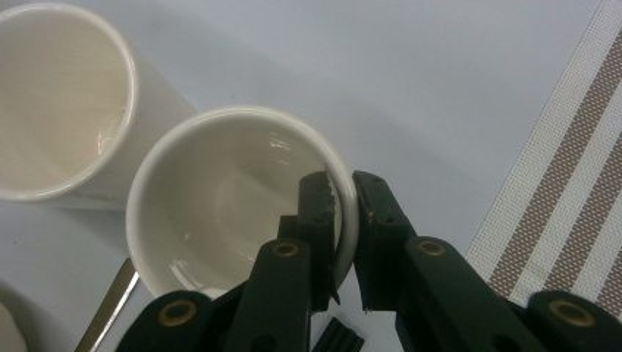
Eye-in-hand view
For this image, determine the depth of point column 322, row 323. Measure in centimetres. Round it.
15 centimetres
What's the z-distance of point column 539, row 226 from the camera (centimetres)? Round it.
15 centimetres
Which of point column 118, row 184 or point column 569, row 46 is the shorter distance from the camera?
point column 118, row 184
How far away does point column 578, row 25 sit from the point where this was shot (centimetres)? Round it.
17 centimetres
